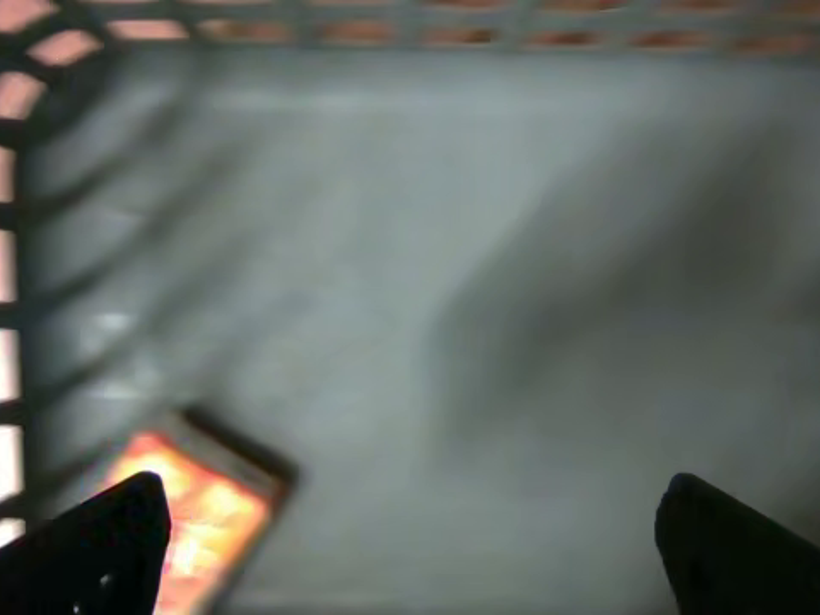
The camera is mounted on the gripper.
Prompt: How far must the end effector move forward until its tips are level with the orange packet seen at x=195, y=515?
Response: 7 centimeters

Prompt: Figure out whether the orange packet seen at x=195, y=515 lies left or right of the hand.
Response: Left

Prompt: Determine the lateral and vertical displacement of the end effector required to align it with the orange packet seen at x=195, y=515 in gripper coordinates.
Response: 8 centimeters to the left, 8 centimeters down

